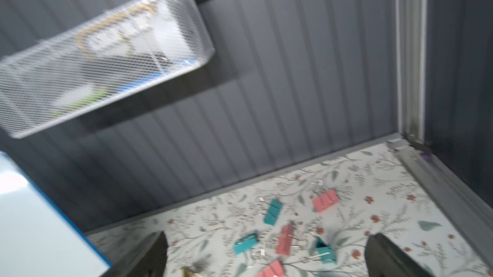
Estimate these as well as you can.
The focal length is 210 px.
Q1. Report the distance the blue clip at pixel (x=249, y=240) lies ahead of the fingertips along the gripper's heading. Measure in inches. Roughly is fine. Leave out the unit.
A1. 9

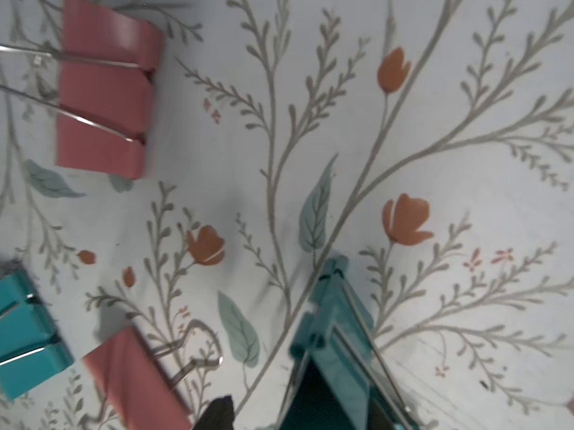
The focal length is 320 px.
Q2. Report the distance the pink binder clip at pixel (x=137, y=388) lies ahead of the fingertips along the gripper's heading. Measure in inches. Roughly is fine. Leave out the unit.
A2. 1

